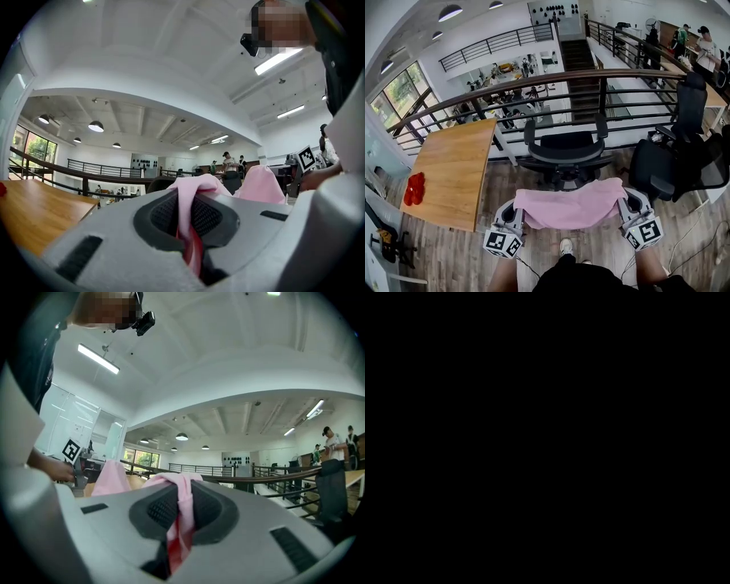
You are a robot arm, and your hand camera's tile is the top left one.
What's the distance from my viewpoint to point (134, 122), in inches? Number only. 190.5
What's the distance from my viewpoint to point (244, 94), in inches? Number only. 97.7
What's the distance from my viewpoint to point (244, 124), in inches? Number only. 116.6
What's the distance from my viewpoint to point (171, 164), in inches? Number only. 262.4
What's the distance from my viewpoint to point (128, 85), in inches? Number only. 45.6
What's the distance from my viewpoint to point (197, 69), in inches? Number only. 80.5
